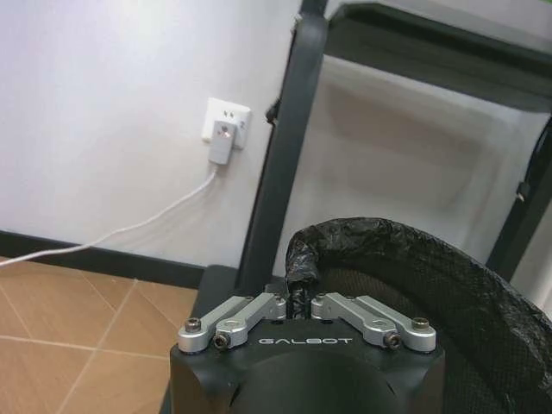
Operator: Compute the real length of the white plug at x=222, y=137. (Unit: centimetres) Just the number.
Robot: 8.3
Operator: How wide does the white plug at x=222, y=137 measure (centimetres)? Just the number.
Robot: 4.4
